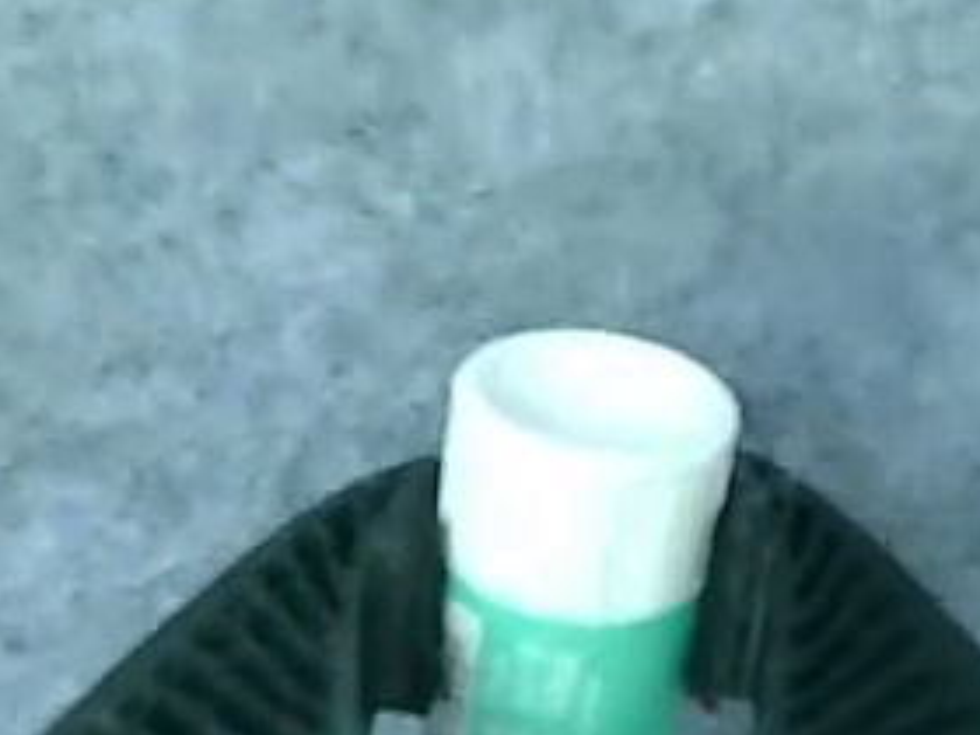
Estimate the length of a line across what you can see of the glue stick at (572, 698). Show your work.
Real size: about 1.7 cm
Edge pixels: (446, 685), (675, 709)
Size in pixels = sqrt((675 - 446)^2 + (709 - 685)^2) = 230 px
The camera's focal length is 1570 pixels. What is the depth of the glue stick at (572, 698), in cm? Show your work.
Distance = focal length * real size / size in pixels = 1570 * 1.7 / 230 = 11.6 cm
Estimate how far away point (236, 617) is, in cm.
10.4
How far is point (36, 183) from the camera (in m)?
0.145
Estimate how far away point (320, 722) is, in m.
0.096
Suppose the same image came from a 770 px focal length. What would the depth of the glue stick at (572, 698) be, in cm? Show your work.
Distance = focal length * real size / size in pixels = 770 * 1.7 / 230 = 5.7 cm
